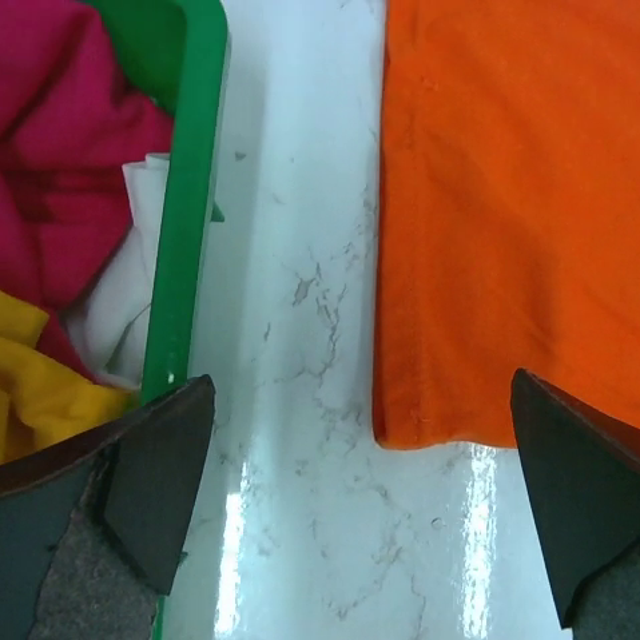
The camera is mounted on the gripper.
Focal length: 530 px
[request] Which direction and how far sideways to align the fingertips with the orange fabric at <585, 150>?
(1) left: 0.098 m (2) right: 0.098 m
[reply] (2)
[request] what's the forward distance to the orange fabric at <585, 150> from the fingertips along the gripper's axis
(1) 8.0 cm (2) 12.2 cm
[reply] (2)
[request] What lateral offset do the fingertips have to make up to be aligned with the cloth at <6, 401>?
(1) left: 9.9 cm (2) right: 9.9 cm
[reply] (1)
